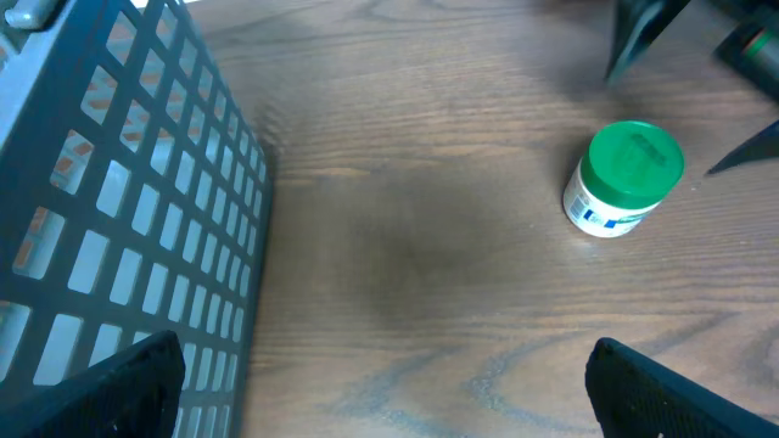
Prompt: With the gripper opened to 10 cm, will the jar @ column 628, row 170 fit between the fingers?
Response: yes

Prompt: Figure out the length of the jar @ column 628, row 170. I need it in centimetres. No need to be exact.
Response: Around 10 cm, longest side.

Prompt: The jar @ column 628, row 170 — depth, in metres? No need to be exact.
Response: The depth is 0.29 m.

